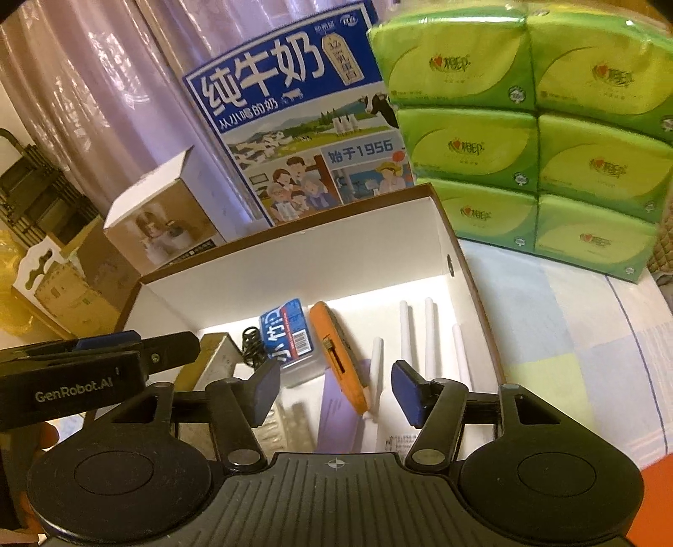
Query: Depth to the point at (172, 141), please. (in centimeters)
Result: 115.3 cm
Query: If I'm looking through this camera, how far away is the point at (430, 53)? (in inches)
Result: 7.3 in
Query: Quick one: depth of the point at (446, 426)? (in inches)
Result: 2.7 in
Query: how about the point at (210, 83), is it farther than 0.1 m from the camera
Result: yes
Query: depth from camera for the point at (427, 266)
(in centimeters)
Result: 31.1 cm
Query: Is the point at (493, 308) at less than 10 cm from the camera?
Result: no
